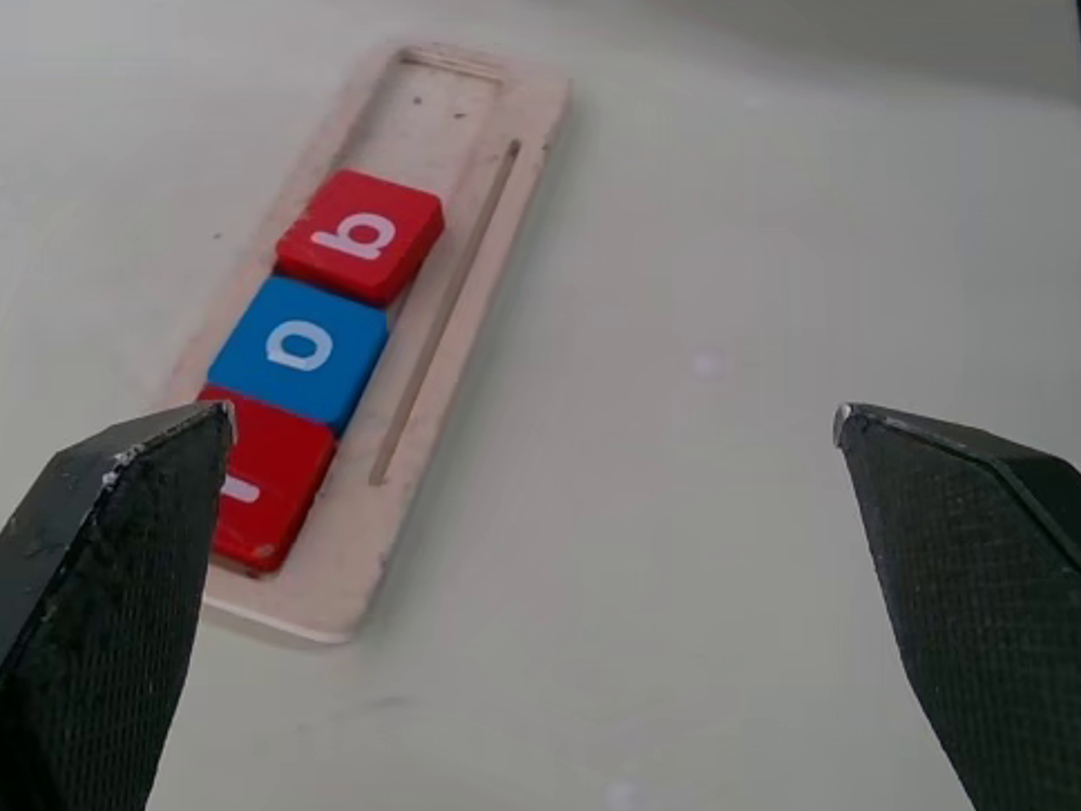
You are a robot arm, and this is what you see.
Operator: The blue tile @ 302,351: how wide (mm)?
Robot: 31
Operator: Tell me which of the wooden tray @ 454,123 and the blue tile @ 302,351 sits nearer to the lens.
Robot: blue tile
